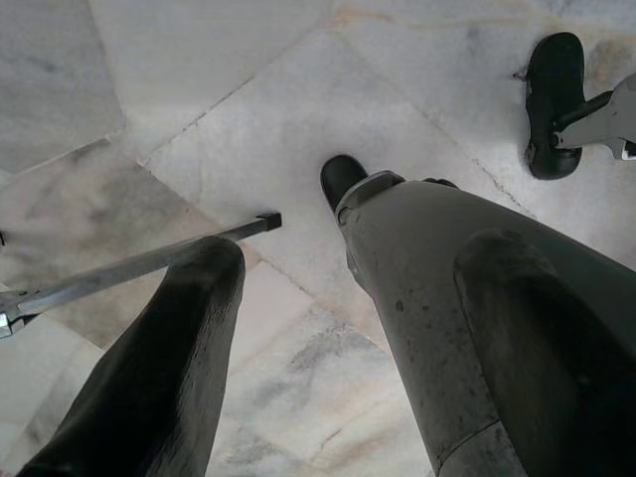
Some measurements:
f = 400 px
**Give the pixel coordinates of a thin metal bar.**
(x=150, y=263)

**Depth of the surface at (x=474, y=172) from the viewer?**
The depth at the surface at (x=474, y=172) is 0.573 metres.

